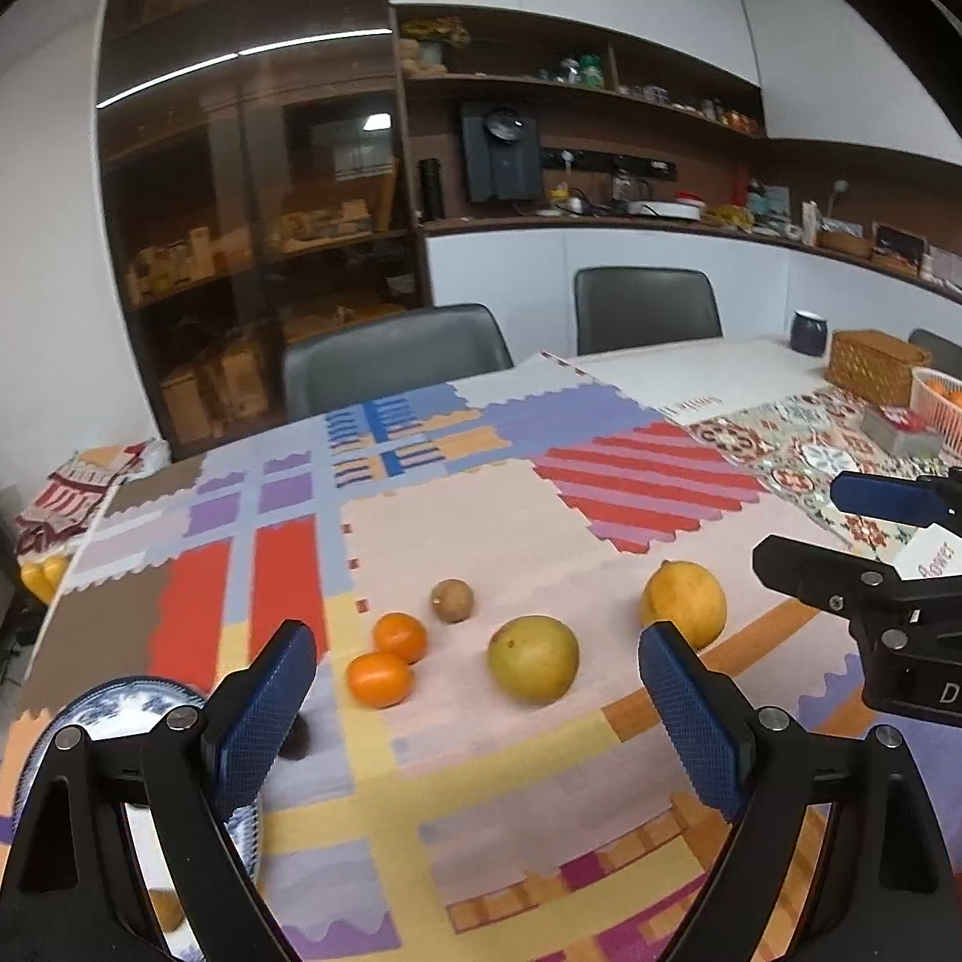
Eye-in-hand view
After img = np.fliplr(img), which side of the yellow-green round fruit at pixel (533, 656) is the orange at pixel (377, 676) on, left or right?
Right.
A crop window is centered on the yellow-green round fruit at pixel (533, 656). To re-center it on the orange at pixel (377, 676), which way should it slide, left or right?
Left.
